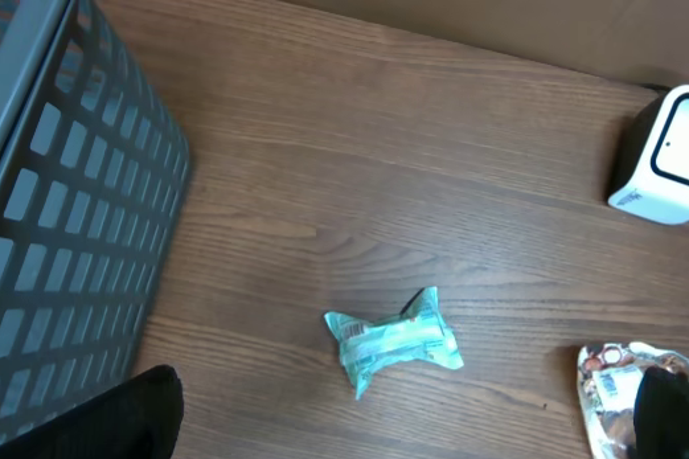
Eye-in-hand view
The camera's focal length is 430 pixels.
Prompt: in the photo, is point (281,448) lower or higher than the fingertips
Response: lower

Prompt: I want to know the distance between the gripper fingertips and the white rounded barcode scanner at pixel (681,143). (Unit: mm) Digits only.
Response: 450

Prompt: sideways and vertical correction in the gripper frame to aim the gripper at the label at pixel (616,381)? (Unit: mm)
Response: right 205 / down 231

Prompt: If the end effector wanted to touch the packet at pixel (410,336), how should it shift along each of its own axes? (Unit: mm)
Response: right 7 / down 189 / forward 254

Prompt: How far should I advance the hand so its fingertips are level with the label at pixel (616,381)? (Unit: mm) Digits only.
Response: 238

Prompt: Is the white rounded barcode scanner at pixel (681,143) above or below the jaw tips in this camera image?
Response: above

